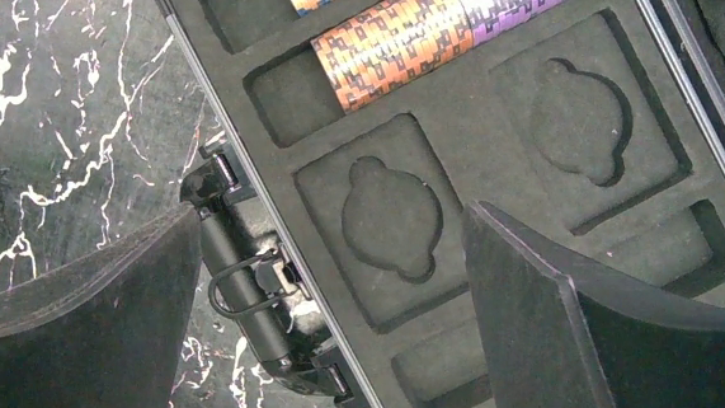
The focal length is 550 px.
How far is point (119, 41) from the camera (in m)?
0.323
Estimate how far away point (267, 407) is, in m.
0.330
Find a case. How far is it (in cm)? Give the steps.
Pixel: (683, 223)
Opposite edges: (280, 241), (699, 27)
Size in pixels = sqrt((699 - 280)**2 + (241 - 27)**2) = 470 px
Actual size ~ 22.2 cm
Depth = focal length * actual size / size in pixels = 550 * 22.2 / 470 = 26.0 cm
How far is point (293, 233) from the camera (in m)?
0.269
